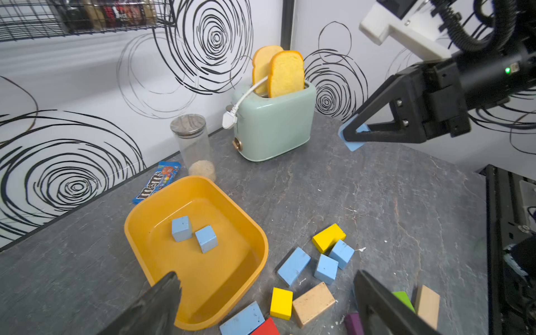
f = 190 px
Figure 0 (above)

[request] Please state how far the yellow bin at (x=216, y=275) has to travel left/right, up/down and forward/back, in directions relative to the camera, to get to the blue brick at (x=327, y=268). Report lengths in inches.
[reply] right 7.3 inches / up 0.7 inches / back 0.6 inches
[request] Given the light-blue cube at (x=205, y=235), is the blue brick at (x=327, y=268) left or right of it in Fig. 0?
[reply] right
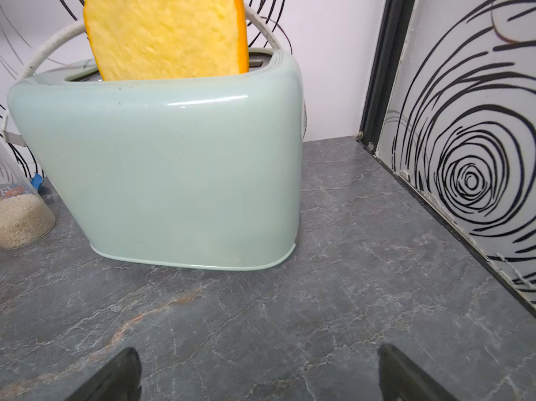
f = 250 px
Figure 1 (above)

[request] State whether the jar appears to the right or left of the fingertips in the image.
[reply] left
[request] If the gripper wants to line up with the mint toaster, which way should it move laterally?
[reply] left
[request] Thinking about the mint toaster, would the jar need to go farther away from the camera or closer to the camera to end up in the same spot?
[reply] closer
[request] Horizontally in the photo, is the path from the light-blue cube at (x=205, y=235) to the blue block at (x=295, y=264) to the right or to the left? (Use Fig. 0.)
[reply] right
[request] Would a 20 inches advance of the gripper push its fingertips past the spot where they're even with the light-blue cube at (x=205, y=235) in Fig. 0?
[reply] yes
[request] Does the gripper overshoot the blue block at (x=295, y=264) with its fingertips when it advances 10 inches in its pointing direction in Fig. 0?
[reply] yes
